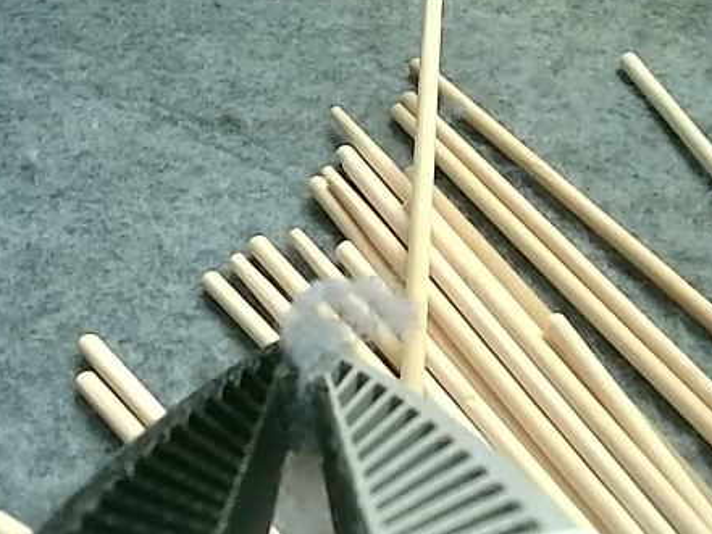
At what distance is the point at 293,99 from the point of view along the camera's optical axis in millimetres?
228

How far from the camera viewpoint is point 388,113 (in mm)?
226

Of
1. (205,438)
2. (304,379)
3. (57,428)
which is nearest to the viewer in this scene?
(205,438)

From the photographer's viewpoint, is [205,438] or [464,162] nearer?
[205,438]

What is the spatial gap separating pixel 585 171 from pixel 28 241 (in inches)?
6.35

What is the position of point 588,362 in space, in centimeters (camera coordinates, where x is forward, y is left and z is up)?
(18.1, -5.7, -2.3)

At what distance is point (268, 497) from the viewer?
0.110 m

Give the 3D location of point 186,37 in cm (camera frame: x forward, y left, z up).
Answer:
(23.9, 5.6, 7.6)

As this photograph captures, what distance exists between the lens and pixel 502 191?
207mm

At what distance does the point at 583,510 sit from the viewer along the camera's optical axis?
167mm

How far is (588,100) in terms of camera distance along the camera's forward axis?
0.760ft

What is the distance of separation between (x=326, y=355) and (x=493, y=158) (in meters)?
0.112

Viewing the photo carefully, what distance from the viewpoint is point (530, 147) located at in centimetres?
22.1

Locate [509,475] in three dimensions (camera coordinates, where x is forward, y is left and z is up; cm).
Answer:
(9.3, -1.9, -2.6)

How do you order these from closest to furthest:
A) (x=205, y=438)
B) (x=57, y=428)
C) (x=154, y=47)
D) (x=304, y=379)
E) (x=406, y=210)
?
1. (x=205, y=438)
2. (x=304, y=379)
3. (x=57, y=428)
4. (x=406, y=210)
5. (x=154, y=47)

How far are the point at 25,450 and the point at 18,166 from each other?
0.279 feet

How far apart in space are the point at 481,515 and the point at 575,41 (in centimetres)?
19.8

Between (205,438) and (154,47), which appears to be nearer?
(205,438)

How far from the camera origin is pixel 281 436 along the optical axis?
0.390ft

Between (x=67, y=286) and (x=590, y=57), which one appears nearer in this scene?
(x=67, y=286)

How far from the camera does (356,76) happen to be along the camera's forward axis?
23.3 cm

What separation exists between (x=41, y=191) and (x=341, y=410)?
13.9 cm

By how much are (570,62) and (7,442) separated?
0.199 meters
